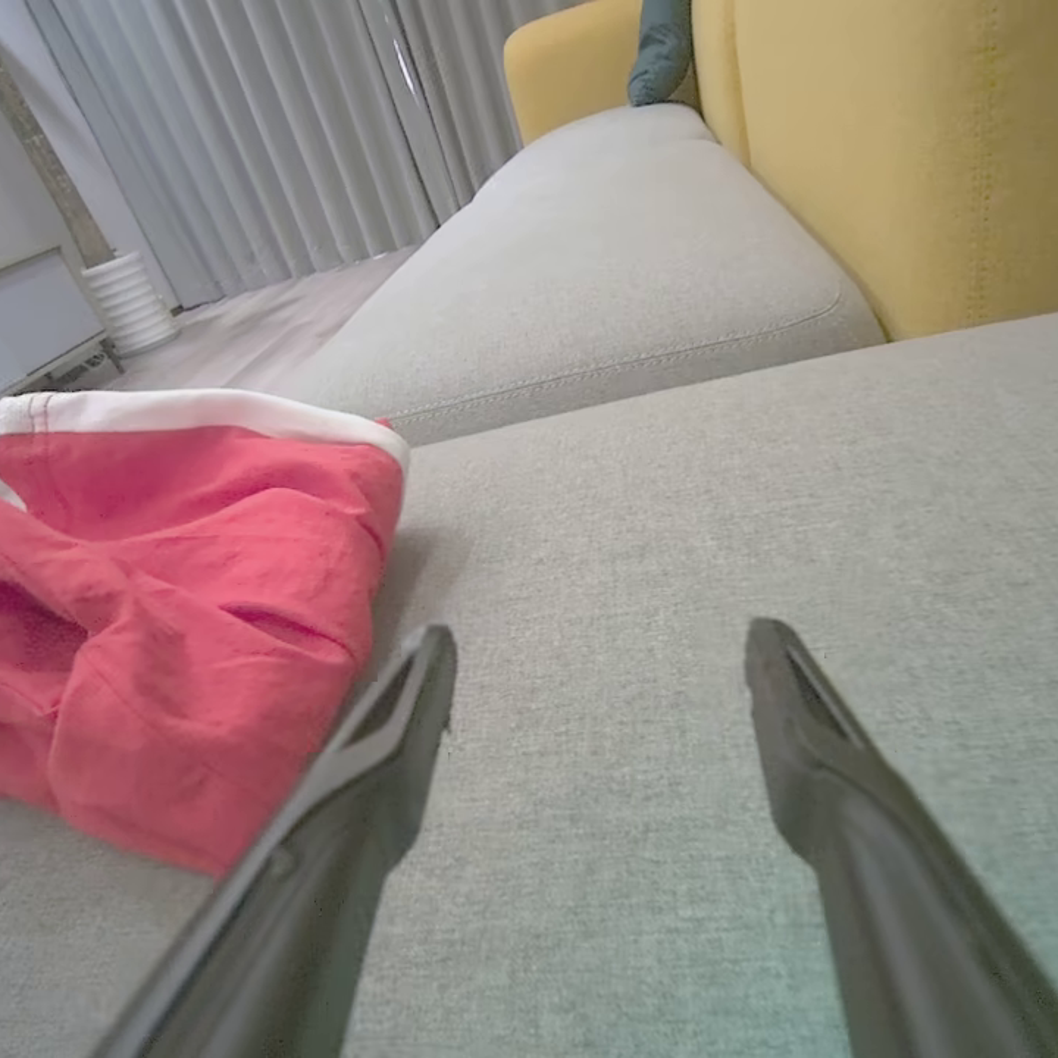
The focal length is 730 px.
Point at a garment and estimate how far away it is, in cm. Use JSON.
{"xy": [122, 626], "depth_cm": 18.4}
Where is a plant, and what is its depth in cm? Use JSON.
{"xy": [90, 240], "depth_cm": 302.7}
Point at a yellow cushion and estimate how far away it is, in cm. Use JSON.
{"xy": [1042, 156], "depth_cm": 41.0}
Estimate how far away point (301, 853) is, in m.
0.071
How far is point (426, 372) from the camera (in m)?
0.605
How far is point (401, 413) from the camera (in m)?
0.595
